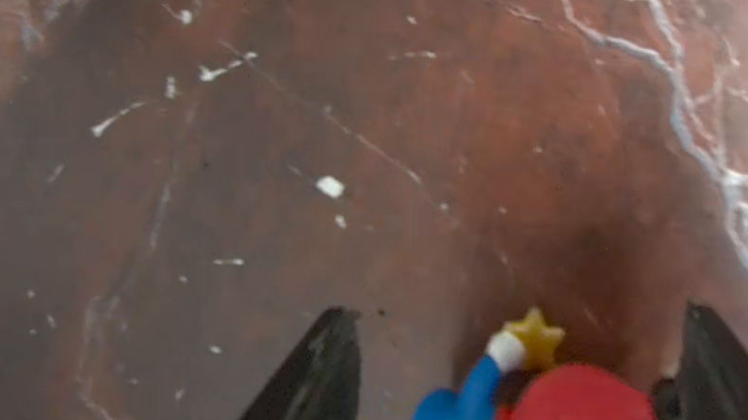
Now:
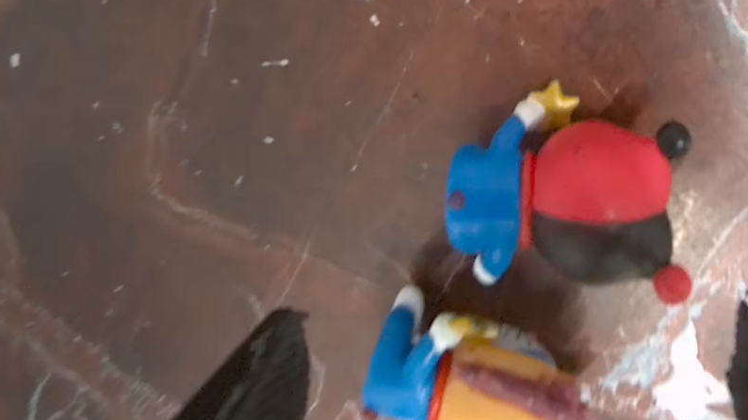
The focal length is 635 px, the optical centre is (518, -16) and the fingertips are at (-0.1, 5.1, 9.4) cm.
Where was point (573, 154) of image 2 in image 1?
out of view
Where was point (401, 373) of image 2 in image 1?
out of view
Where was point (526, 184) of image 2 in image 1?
out of view
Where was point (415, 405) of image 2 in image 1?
out of view
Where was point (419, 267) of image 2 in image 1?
out of view
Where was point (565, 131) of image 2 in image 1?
[547, 377]
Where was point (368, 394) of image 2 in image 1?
out of view
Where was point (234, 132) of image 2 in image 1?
[177, 337]
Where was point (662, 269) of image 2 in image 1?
out of view
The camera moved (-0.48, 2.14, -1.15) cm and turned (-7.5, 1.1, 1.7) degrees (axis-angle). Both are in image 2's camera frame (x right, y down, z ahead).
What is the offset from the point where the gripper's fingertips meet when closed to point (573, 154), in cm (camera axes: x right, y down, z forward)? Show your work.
Same point in image 1: out of view, so can't triangulate
Depth ≈ 12.0 cm
Right of the camera ≈ 1.0 cm
Down from the camera ≈ 3.0 cm
From the fingertips = (right, down, depth) - fingertips = (1.0, 3.0, 12.0) - (-0.1, 5.1, 9.4) = (1.1, -2.1, 2.6) cm
Is that point where the fingertips would close? no
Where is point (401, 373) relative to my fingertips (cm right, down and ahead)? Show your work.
Same point in image 1: out of view, so can't triangulate
Depth ≈ 13.3 cm
Right of the camera ≈ -2.5 cm
Down from the camera ≈ 7.6 cm
From the fingertips = (right, down, depth) - fingertips = (-2.5, 7.6, 13.3) - (-0.1, 5.1, 9.4) = (-2.4, 2.5, 3.9) cm
Is that point where the fingertips would close? no
